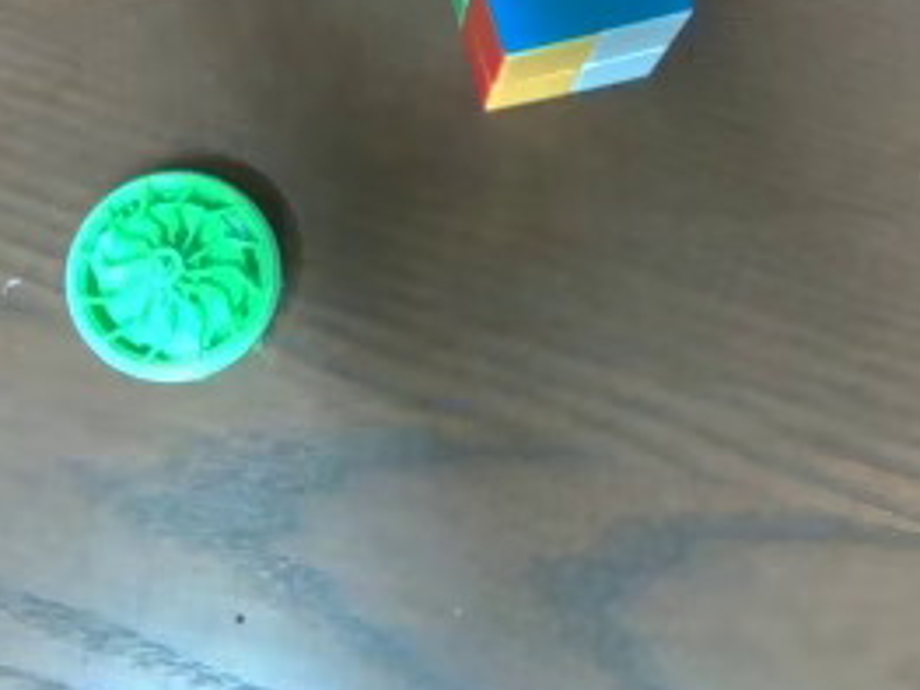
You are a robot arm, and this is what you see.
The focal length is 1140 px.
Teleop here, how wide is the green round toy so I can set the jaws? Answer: 52 millimetres
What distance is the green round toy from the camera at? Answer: 276 millimetres
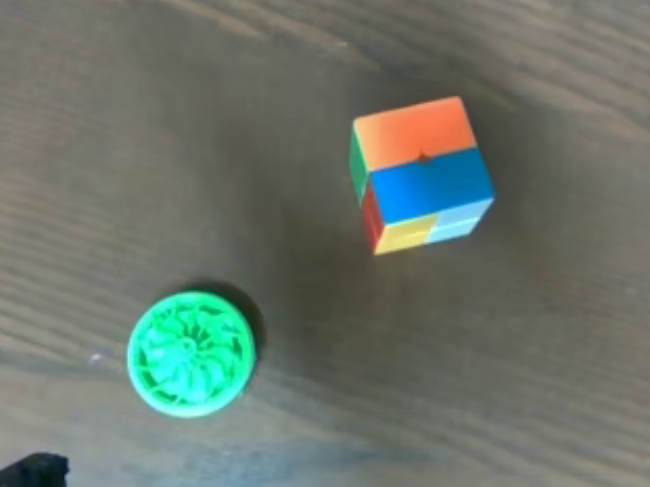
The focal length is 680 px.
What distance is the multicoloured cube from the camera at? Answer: 285 millimetres
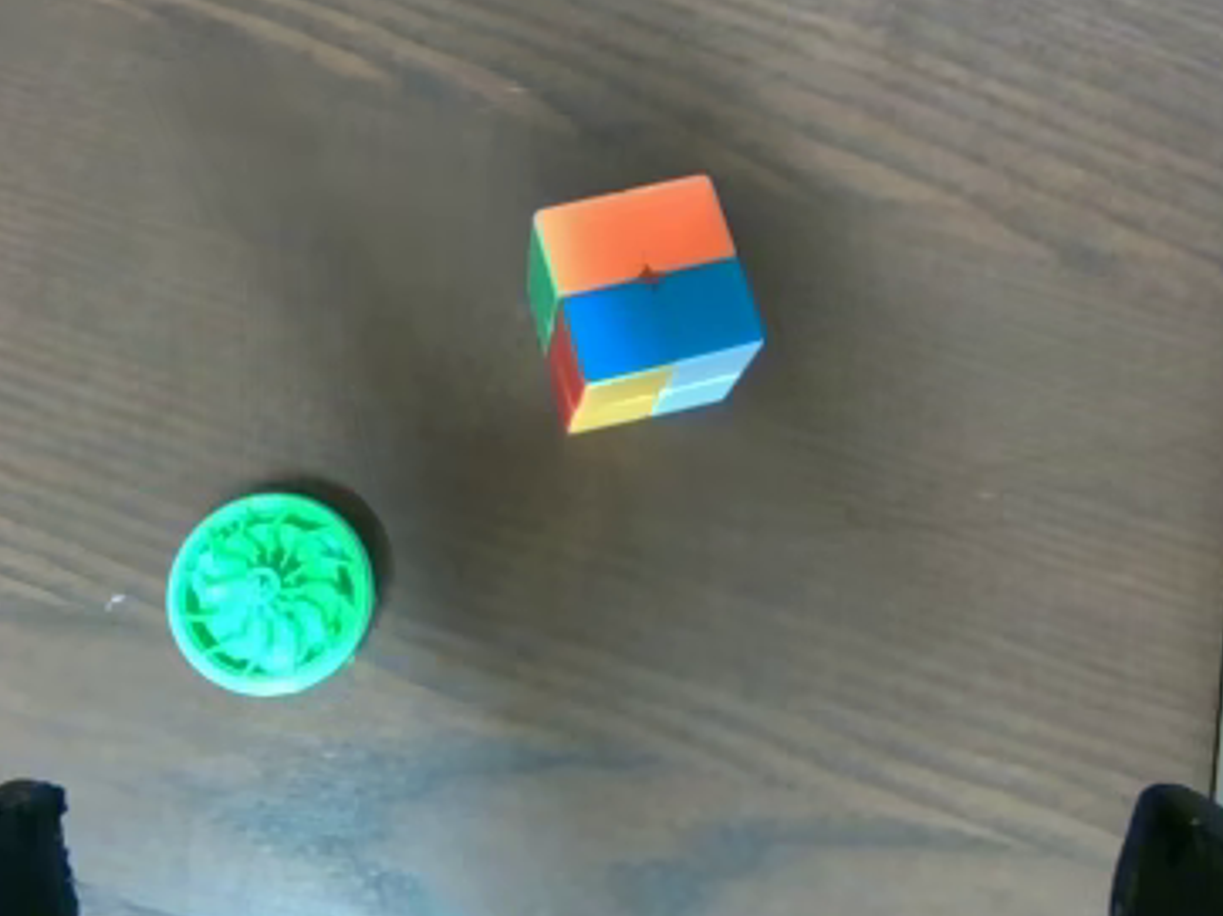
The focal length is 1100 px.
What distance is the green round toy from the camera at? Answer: 280 millimetres
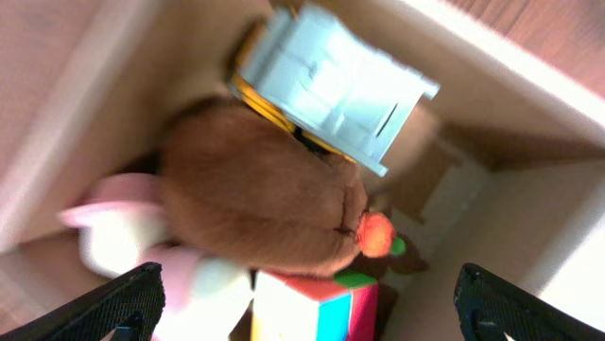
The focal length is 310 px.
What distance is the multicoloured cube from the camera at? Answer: 146 millimetres
